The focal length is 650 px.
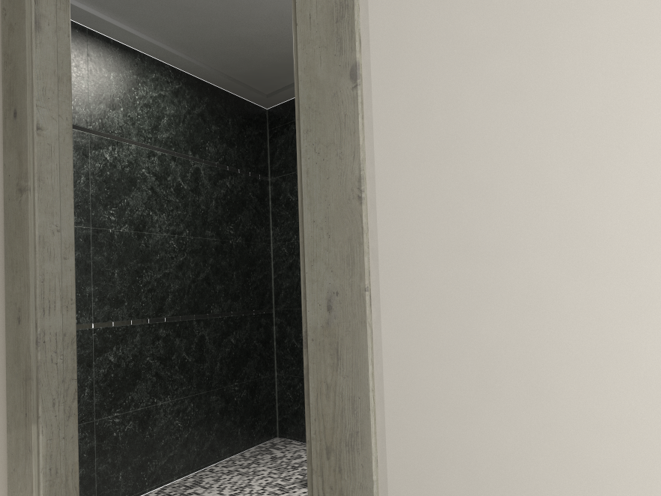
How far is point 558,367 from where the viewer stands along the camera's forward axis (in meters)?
1.36

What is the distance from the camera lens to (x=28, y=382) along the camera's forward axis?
2341 mm

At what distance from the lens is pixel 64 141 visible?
8.16 ft

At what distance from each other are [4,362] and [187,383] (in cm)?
226

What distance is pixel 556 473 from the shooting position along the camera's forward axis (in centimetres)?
135

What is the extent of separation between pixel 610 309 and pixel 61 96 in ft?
6.70

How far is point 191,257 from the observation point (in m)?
4.78

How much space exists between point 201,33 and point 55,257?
7.49 ft

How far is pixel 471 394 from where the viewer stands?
1440mm

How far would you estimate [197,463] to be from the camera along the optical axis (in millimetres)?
4686

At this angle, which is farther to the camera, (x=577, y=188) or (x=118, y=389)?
(x=118, y=389)

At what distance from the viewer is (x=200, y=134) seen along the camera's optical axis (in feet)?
16.3

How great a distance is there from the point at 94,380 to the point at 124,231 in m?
0.91

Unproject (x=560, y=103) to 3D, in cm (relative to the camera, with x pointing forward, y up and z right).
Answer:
(138, 32, 50)

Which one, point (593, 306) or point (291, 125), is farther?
point (291, 125)

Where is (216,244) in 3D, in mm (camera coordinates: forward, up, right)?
(5040, 24, -834)

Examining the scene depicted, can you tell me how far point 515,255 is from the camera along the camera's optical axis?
55.4 inches

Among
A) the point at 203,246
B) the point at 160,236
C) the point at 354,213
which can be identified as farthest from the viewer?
the point at 203,246

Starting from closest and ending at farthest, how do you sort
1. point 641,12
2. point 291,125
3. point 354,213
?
point 641,12 < point 354,213 < point 291,125

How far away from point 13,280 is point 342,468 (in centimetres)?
144

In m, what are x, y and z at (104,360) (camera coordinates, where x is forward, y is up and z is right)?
(4.02, -0.65, -1.30)

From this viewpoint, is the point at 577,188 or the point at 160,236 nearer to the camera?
the point at 577,188

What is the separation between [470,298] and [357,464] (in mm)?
484
